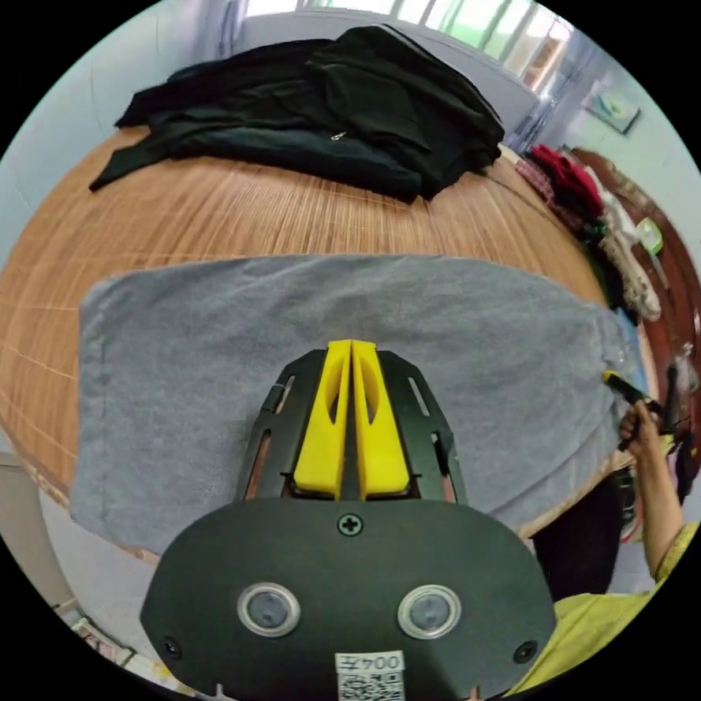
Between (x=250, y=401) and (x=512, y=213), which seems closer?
(x=250, y=401)

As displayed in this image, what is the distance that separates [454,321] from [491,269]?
0.592 ft

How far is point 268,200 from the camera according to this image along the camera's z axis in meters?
0.279

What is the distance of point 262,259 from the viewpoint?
8.74 inches

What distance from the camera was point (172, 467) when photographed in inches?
5.73

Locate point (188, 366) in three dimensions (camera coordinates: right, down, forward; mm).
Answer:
(-150, 15, 174)

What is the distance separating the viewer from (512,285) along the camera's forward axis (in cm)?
33.0

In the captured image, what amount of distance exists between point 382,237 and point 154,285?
0.302 m

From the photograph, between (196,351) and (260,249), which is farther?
(260,249)

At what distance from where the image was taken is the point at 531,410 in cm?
26.5

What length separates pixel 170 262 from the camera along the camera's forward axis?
0.214 meters

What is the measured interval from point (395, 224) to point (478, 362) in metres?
0.242

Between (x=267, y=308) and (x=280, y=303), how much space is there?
1.3 centimetres

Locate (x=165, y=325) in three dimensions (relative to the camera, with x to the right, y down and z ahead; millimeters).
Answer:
(-187, -25, 177)

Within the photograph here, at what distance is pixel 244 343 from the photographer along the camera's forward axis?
19.4 cm

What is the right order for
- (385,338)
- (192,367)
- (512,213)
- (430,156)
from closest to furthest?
(192,367) < (385,338) < (430,156) < (512,213)

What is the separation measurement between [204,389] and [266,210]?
0.257 metres

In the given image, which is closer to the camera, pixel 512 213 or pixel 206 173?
pixel 206 173

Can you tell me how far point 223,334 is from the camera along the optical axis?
190mm

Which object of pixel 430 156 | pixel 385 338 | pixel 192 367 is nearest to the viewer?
pixel 192 367

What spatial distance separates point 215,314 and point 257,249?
105mm

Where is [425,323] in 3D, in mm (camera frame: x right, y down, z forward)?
(87, -31, 248)

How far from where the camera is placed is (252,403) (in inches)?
7.19
